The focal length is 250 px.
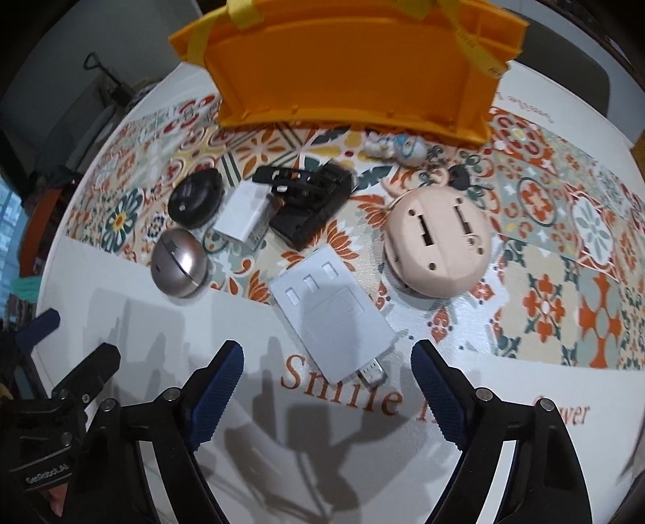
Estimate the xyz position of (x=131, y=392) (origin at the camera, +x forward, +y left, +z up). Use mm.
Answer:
(166, 189, -112)

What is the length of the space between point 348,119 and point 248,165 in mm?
103

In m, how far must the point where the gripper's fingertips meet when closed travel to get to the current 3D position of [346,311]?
0.025

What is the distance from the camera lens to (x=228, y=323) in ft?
0.559

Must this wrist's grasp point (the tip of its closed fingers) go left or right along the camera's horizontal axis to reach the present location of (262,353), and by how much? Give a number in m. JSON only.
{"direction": "left", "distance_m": 0.045}

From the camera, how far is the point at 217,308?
0.575 feet

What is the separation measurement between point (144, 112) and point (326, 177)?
53.8 cm

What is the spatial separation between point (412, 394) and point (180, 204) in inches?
9.05

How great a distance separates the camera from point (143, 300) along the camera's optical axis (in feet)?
0.625

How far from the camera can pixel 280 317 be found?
0.166 m

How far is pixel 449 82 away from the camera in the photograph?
0.133 meters

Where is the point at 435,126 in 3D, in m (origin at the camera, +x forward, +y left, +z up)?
(0.178, -0.098, 0.136)

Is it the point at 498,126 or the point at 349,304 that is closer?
the point at 349,304

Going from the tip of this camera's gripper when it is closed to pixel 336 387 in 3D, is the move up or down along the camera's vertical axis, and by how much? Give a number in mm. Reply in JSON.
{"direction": "down", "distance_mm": 33}

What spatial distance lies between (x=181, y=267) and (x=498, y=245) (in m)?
0.237

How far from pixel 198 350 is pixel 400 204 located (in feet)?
0.578

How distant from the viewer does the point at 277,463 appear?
5.35 inches

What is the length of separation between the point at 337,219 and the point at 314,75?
134mm

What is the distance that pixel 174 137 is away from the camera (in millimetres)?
265

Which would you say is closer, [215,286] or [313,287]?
[313,287]

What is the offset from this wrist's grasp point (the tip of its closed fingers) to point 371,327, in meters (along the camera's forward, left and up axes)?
(0.009, -0.025, 0.008)

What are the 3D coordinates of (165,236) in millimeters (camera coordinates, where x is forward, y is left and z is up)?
(169, 130, 33)

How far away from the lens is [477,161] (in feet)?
0.589

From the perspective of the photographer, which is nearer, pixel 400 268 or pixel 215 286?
pixel 400 268

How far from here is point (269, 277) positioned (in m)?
0.176
